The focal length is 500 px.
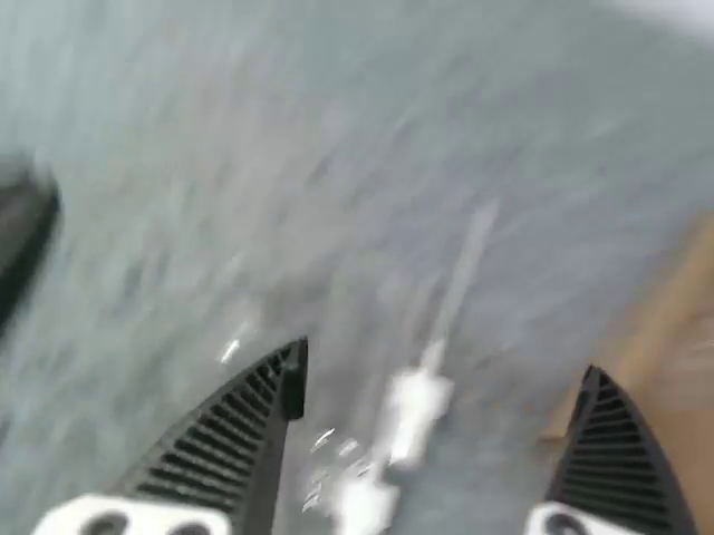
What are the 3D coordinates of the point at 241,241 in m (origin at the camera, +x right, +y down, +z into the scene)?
(-0.069, -0.015, 0.276)

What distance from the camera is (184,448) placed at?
88 millimetres

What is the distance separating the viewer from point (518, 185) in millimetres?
288

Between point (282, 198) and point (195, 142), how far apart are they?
66 mm

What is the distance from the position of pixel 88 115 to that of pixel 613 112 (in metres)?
0.319

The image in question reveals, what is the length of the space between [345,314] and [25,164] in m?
0.210

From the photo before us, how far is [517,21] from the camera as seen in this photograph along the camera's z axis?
336mm

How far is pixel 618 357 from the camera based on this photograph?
0.257 meters

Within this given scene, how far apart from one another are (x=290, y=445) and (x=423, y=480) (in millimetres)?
65

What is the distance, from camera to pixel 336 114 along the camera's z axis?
30.4 centimetres

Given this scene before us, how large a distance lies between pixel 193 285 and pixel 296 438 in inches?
3.80

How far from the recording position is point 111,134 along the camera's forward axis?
0.988 feet

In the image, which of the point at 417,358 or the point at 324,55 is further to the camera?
the point at 324,55

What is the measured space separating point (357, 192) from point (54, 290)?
0.562 feet

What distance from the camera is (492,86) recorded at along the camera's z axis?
0.313 m

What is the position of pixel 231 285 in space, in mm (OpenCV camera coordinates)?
(-72, 9, 268)

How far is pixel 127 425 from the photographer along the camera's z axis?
0.246 metres

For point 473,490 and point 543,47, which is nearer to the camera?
point 473,490

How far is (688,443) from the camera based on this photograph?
25.0 centimetres

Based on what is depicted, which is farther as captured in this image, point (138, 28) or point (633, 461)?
point (138, 28)

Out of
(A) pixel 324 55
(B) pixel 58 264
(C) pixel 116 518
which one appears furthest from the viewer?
(A) pixel 324 55

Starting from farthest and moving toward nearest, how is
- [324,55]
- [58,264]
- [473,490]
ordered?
[324,55] > [58,264] > [473,490]

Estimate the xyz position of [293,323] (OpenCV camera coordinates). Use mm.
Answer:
(-38, 29, 261)
